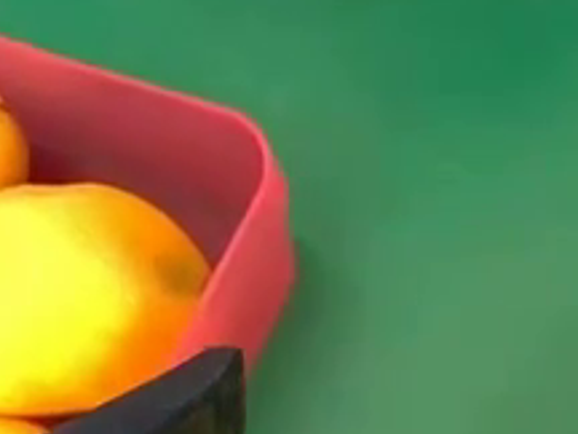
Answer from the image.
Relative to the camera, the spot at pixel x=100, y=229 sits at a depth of twenty-five centimetres.
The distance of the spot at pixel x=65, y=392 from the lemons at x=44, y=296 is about three centimetres.
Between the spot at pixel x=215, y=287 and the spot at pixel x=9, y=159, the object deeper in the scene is the spot at pixel x=9, y=159.
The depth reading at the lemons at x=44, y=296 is twenty-four centimetres.
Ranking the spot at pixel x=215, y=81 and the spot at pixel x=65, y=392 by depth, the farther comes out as the spot at pixel x=215, y=81.
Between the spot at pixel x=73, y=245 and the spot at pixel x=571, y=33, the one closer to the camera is the spot at pixel x=73, y=245.
